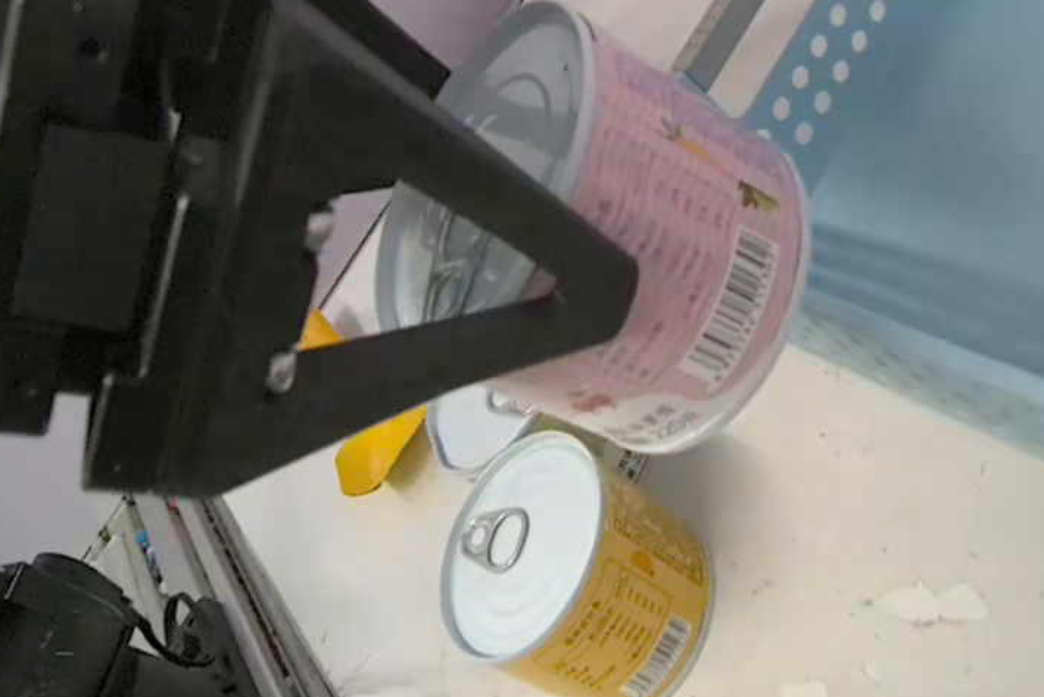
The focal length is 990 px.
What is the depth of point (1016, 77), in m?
0.373
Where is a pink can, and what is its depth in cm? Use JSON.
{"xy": [607, 127], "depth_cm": 17.9}
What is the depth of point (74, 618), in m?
0.432
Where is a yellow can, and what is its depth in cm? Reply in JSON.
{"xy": [577, 575], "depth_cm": 31.0}
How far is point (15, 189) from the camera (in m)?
0.126
